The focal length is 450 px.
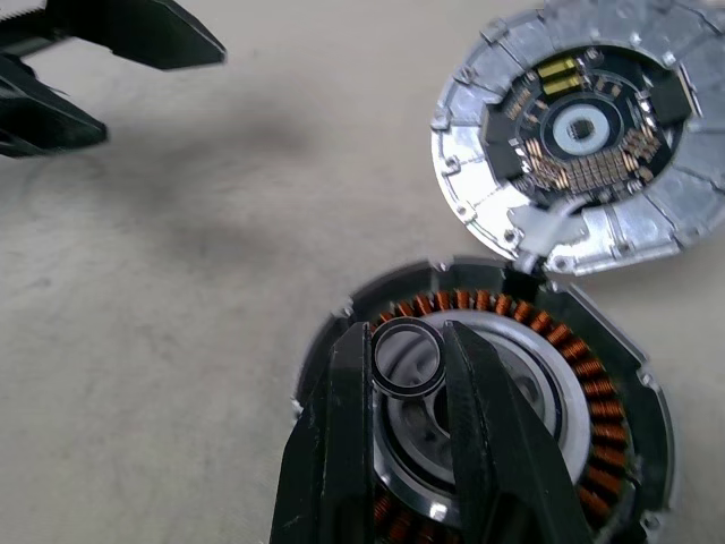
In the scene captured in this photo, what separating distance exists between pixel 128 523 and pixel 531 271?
0.129 metres

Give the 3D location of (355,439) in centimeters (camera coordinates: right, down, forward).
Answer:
(0.0, 2.5, 6.6)

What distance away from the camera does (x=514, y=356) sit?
0.113 metres

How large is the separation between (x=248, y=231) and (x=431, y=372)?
0.354 feet

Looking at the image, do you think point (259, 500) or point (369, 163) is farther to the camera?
point (369, 163)

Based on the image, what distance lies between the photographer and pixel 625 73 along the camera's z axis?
0.406 ft

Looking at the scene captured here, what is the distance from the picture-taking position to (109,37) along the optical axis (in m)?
0.179

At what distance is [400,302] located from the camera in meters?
0.128

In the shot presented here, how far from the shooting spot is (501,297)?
0.121 meters

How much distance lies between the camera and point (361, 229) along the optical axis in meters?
0.174

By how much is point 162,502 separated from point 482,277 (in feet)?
0.359

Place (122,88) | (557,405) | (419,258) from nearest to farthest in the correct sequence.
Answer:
(557,405), (419,258), (122,88)

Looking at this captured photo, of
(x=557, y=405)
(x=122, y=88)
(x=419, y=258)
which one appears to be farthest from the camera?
(x=122, y=88)

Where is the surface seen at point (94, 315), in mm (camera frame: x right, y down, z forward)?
(-99, 17, 167)

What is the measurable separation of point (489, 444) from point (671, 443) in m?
0.060

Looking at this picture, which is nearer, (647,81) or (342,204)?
(647,81)

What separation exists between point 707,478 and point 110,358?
178 mm

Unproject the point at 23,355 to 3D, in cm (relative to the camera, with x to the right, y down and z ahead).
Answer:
(-12.1, 3.1, 16.1)

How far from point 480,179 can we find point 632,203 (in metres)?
0.040

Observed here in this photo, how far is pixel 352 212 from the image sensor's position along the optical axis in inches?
7.08

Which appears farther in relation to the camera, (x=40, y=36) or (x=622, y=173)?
(x=40, y=36)

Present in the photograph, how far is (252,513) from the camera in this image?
0.393 feet

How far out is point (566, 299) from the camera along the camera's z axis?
0.379 feet
